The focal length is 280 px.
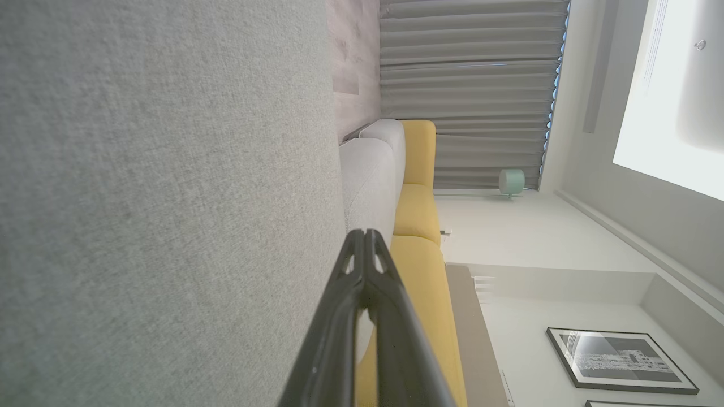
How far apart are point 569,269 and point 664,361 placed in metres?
0.684

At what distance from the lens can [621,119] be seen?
2.492 metres

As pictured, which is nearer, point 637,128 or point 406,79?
point 637,128

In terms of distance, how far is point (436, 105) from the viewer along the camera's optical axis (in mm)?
3432

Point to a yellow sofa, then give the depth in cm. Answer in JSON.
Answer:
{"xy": [418, 225], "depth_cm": 188.5}

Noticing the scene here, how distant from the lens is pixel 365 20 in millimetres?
2343

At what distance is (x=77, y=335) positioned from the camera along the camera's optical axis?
0.090 metres

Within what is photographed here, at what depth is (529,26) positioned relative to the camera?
2.951 m

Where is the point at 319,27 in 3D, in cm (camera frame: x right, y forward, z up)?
(-4.8, 30.4, 21.1)

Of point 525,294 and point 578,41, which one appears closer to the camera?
point 525,294

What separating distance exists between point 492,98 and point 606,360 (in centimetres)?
288.1

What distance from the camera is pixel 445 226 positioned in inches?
103.58

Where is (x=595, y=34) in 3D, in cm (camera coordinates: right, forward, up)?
(251.7, 282.3, 196.2)

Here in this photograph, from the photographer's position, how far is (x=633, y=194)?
2.308 m

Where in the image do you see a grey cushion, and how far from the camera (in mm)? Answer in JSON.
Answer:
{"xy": [158, 197], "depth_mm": 116}

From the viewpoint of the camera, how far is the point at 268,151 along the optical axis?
193mm

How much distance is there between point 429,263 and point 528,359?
83.3 centimetres

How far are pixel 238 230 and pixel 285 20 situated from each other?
17.6 centimetres

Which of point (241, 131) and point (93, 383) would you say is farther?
point (241, 131)
